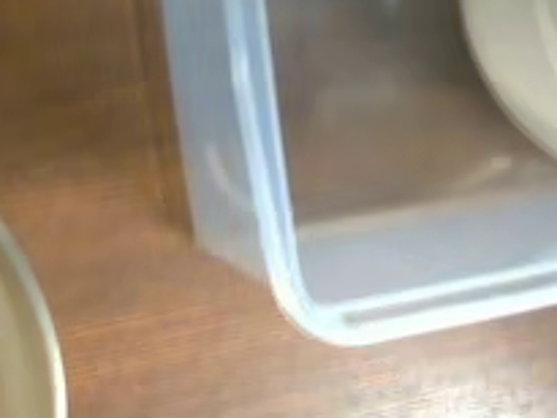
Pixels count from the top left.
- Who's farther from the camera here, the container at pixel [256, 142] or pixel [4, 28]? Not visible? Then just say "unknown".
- pixel [4, 28]
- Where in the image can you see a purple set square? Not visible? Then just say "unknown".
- unknown
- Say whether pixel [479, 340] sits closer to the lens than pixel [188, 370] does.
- no
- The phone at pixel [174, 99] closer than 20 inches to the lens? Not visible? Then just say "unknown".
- unknown
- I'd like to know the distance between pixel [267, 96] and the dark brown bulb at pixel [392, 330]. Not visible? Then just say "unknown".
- unknown
